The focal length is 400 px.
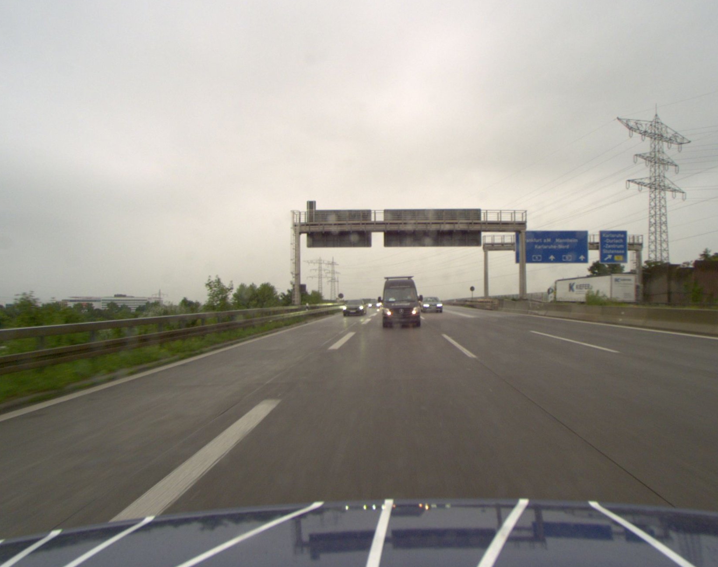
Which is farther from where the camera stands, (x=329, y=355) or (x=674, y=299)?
(x=674, y=299)

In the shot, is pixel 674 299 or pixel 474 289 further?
pixel 474 289

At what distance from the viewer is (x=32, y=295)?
19522mm

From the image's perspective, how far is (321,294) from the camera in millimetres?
55359

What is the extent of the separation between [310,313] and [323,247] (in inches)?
343

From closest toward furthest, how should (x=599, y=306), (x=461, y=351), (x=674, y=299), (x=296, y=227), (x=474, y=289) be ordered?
(x=461, y=351)
(x=599, y=306)
(x=296, y=227)
(x=674, y=299)
(x=474, y=289)

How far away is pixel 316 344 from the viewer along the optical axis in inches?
581

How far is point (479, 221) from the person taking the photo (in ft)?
116

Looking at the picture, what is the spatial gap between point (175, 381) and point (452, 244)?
3114 centimetres

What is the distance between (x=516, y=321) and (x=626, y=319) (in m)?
5.96

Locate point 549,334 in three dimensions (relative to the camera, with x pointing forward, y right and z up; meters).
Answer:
(14.61, 7.31, -1.96)

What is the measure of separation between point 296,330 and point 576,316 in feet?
51.1

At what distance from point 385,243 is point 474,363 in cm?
2643

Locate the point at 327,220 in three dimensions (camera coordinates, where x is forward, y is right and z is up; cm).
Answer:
(3733, -274, 577)

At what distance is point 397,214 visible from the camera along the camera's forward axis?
122 ft

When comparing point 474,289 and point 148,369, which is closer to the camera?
point 148,369

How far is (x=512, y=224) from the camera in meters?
35.7

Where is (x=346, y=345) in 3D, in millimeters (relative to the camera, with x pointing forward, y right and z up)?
(13684, -359, -2141)

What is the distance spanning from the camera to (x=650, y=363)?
27.2 ft

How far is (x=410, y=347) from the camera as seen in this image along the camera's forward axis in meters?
12.8

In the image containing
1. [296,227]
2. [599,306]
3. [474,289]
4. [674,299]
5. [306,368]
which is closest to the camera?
[306,368]

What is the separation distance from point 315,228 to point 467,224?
13857mm

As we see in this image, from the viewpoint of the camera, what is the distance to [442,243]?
120 feet
